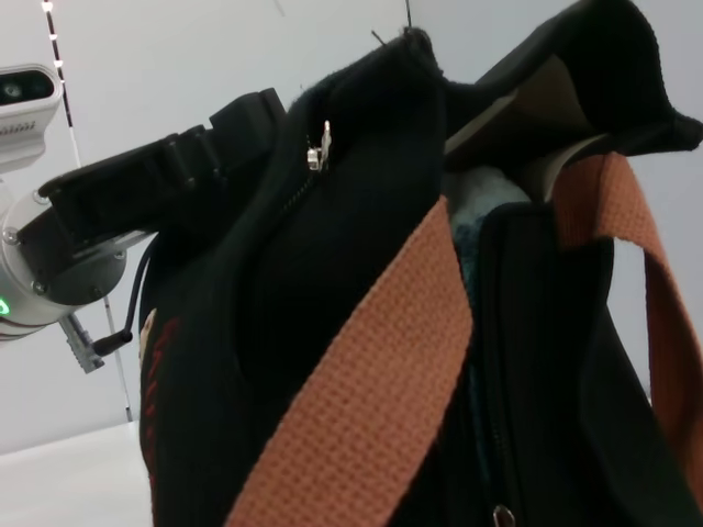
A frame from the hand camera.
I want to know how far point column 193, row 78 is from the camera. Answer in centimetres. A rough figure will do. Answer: The depth is 71 centimetres.
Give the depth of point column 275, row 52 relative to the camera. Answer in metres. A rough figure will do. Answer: Roughly 0.73 metres.
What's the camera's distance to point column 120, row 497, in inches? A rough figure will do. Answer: The depth is 21 inches.
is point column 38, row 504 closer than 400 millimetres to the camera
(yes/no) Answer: no
